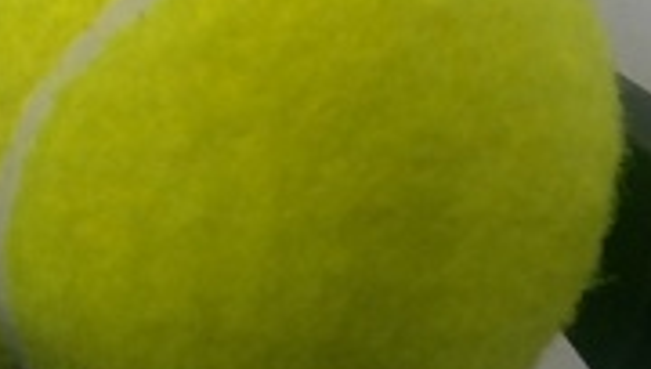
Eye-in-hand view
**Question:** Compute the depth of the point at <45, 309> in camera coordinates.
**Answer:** 0.049 metres.

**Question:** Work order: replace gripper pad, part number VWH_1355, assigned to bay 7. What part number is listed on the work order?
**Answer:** VWH_1355

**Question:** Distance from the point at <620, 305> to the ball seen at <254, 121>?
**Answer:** 0.052 metres.

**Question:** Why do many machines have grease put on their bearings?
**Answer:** Grease reduces friction and wear between the moving parts.

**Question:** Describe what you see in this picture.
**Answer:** A close-up of a fuzzy yellow-green tennis ball fills most of the view, with something dark green and a pale surface behind it at the right.

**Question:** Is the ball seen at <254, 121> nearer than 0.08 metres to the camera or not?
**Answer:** Yes.

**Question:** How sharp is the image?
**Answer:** Soft and a bit blurry

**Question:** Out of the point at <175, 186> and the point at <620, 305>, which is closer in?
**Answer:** The point at <175, 186>.

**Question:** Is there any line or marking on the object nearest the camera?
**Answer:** Yes, a curved pale seam runs along its left side.

